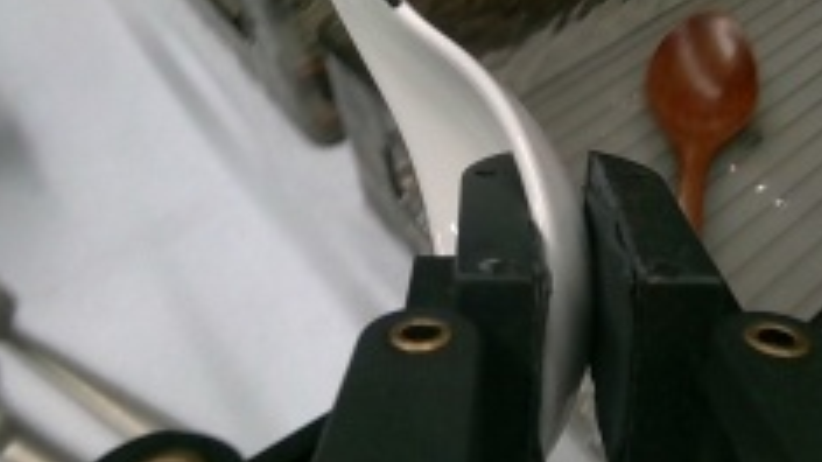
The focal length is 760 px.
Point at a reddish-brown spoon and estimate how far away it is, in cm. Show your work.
Location: (701, 89)
Endpoints: (664, 132), (757, 101)
Size in pixels = √((757 - 664)² + (132 - 101)²) = 98 px
Actual size ≈ 3.7 cm
Depth = focal length × actual size / size in pixels = 760 × 3.7 / 98 = 28.7 cm
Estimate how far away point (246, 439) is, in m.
0.22
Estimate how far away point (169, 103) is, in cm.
32.1
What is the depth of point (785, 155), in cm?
28.0
